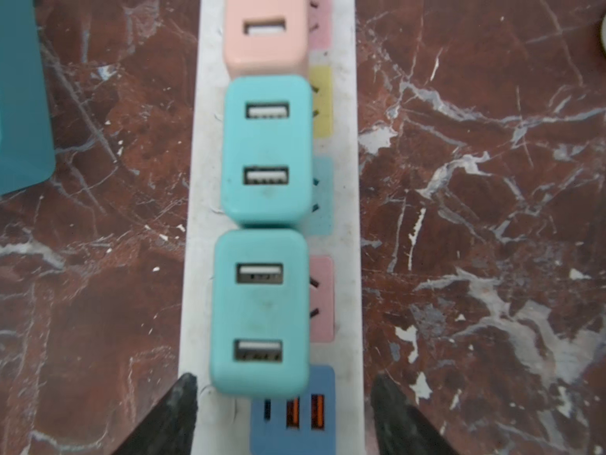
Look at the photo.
To focus on the white power strip instead of the teal plug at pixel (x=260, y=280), should a photographer set the lens farther or nearer?
=> farther
With only the camera's flash lighting them and equally reflective surfaces, which should I tell someone will look brighter, the white power strip or the teal plug?
=> the teal plug
